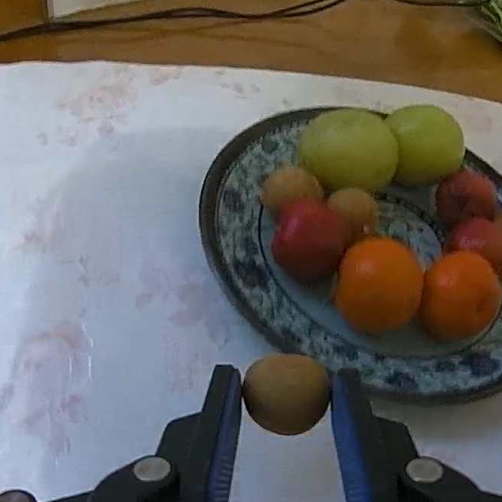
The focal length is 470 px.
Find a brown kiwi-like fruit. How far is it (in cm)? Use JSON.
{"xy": [285, 392], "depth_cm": 11.2}
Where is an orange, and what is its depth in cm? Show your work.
Position in the image: (378, 292)
Endpoints: (371, 333), (387, 238)
Size in pixels = sqrt((387 - 371)^2 + (333 - 238)^2) = 96 px
Physical size: about 3.6 cm
Distance = focal length * physical size / size in pixels = 470 * 3.6 / 96 = 17.6 cm
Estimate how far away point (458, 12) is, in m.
0.50
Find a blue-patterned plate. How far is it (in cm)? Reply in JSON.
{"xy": [404, 364], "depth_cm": 17.3}
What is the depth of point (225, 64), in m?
0.32
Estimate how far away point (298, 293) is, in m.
0.19
